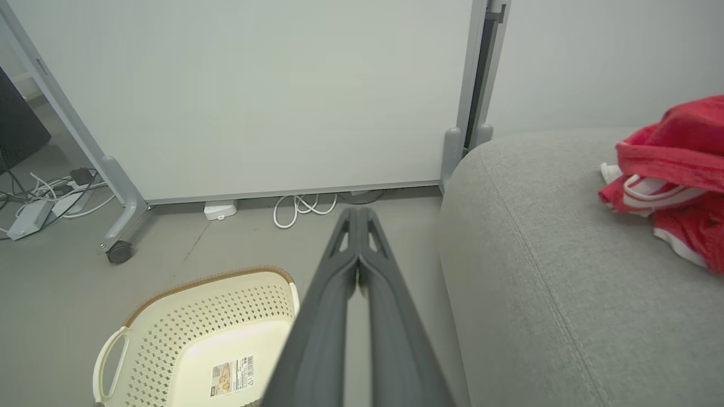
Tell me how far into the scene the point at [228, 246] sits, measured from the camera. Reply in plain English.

It's 30.6 inches away.

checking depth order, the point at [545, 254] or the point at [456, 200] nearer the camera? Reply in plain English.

The point at [545, 254] sits closer.

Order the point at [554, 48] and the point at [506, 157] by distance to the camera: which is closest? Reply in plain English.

The point at [506, 157].

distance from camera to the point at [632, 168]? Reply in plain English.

Approximately 9.2 inches.

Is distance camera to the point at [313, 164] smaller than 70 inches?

yes

